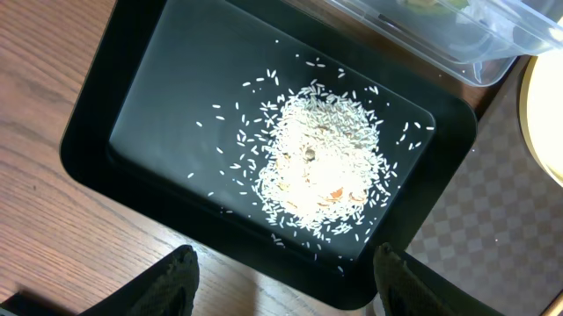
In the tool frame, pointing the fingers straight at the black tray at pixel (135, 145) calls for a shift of 13.0 cm to the left and 2.8 cm down.
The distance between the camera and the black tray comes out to 25.1 cm.
